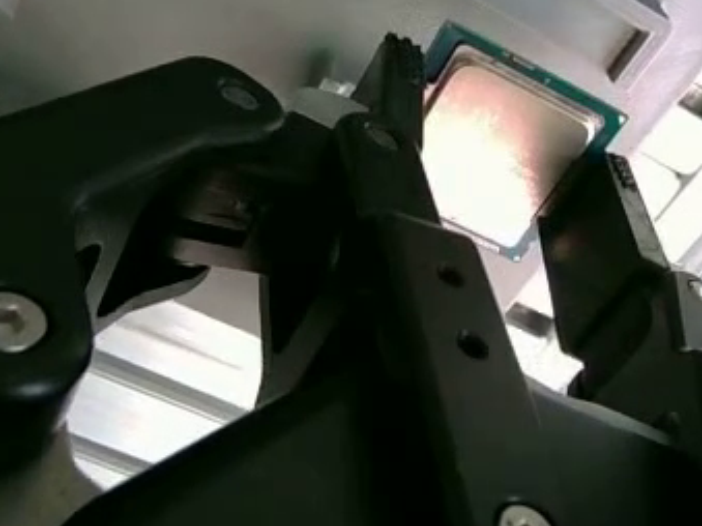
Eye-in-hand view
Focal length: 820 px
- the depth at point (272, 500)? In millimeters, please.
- 69 mm
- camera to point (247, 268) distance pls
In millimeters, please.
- 113 mm
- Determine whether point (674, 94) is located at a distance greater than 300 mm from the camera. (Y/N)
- N
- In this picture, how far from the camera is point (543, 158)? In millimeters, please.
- 151 mm
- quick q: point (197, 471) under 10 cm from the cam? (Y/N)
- Y
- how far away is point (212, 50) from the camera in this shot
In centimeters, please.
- 18.8 cm
